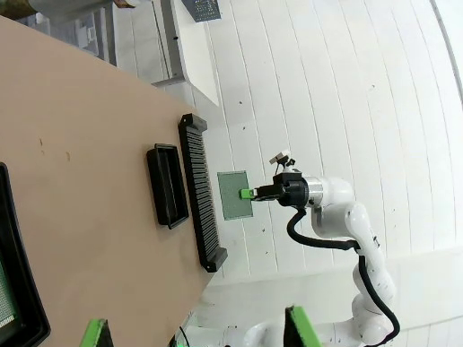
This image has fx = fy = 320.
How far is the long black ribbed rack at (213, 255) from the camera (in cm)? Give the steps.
Real span ≈ 47.4 cm
Opposite edges: (190, 113), (215, 271)
Span in the image = √((215 − 190)² + (271 − 113)²) = 160 px
Depth = focal length × real span / span in the image = 320 × 47.4 / 160 = 94.8 cm
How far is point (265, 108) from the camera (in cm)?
197.8
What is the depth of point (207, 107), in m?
2.07
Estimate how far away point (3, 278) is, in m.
0.29
